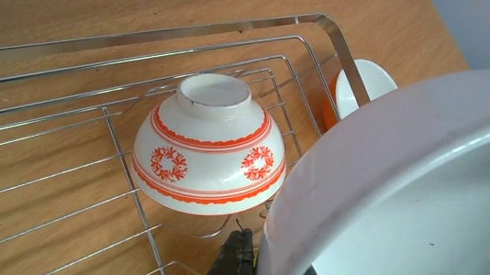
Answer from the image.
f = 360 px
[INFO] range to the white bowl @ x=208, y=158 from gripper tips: 126 millimeters
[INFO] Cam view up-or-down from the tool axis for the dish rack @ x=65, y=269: down
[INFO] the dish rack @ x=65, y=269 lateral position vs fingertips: left 142 millimeters
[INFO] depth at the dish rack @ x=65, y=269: 256 millimeters
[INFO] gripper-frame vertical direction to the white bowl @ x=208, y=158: down
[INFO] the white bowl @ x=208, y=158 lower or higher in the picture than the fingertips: higher
